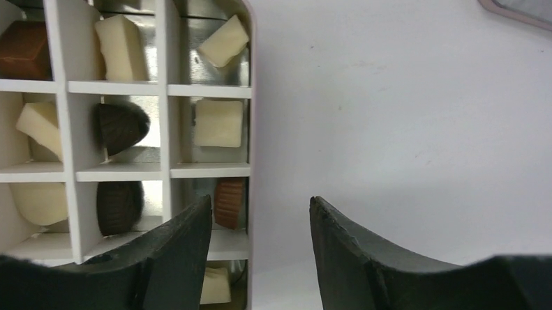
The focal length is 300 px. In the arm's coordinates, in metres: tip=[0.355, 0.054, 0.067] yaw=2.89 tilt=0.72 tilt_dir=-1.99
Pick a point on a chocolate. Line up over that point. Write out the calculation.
Chocolate: at (119, 195)
Where the gripper would land: (256, 196)
Error right in the picture ≈ -0.078 m
Error up in the picture ≈ -0.003 m
Picture right, in the arm's axes = (cos(yaw), sin(yaw)) = (cos(2.89), sin(2.89)) = (-0.969, 0.249)
Picture up, in the arm's axes = (-sin(yaw), cos(yaw)) = (-0.249, -0.969)
Move = error right * picture right + error up * picture up = -0.078 * (-0.969, 0.249) + (-0.003) * (-0.249, -0.969) = (0.076, -0.017) m
New position = tip + move = (0.355, 0.054) + (0.076, -0.017) = (0.431, 0.037) m
Length of the move = sqrt(0.076^2 + (-0.017)^2) = 0.078 m
Lined up already (within 0.02 m)? 0.078 >= 0.02, so no
